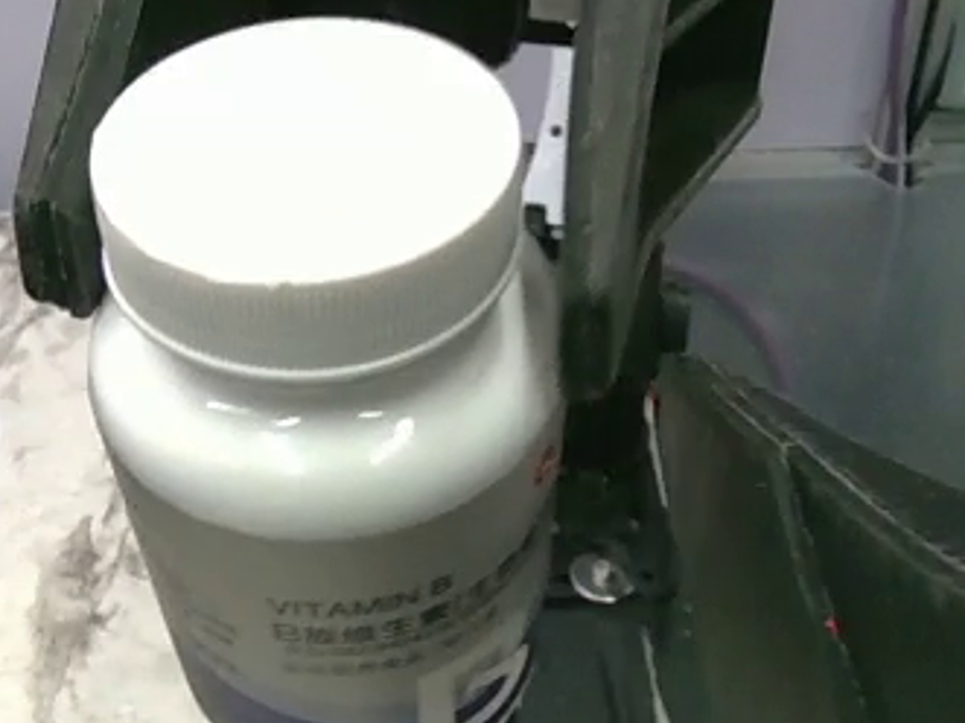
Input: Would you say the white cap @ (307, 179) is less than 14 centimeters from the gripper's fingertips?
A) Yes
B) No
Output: A
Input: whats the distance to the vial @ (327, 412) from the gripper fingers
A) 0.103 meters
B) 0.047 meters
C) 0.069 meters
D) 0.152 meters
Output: B
